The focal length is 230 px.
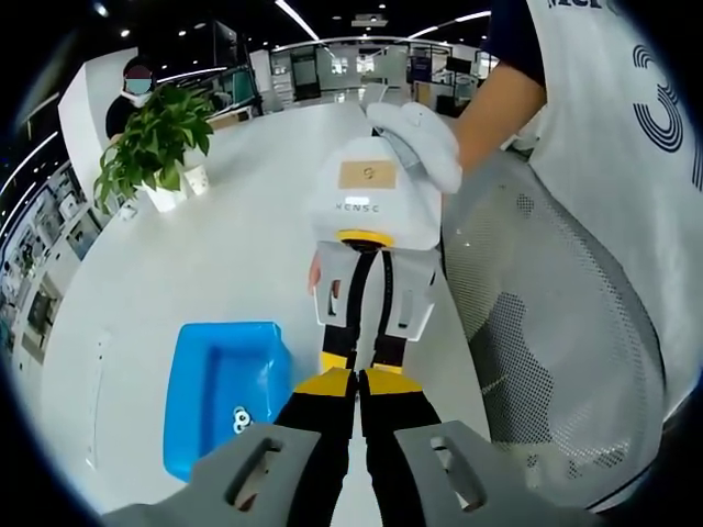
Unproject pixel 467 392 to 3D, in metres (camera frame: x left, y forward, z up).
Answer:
(-0.111, 0.186, -0.126)

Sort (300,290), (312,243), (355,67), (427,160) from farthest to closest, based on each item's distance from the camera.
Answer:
1. (355,67)
2. (312,243)
3. (300,290)
4. (427,160)

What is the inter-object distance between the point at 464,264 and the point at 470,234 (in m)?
0.042

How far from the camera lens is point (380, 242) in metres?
0.105

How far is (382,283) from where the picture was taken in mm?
285

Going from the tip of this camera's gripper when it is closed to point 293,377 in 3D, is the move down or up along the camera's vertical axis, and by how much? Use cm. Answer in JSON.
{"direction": "down", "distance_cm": 5.6}

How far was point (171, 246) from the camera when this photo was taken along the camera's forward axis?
372mm

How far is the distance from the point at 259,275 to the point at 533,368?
36.0cm

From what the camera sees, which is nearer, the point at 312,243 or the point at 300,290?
the point at 300,290

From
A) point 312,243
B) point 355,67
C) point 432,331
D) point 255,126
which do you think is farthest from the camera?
point 355,67

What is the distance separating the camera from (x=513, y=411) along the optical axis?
163 millimetres

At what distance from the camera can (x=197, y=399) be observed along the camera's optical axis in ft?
0.575

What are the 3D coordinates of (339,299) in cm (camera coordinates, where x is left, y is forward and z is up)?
(1.1, 16.4, -2.4)

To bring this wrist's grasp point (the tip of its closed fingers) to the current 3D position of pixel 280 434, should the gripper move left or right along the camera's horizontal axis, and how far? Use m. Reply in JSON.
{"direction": "left", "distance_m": 0.025}

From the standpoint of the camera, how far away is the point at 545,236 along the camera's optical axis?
0.635 ft

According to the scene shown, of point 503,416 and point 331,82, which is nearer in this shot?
point 503,416

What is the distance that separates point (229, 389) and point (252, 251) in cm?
21.2

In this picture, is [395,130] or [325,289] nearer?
[395,130]

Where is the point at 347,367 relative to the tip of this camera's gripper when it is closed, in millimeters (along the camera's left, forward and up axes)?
(10, 44, -17)

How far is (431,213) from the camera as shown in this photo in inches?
4.31

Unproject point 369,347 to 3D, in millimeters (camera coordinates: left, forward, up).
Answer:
(-14, 231, -85)

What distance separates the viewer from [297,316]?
26.0 cm

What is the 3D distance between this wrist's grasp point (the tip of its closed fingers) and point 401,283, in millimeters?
65

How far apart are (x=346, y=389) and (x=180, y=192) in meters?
0.670

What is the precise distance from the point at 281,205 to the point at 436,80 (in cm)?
555.1

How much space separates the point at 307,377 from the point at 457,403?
152 mm

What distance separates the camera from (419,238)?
108 millimetres
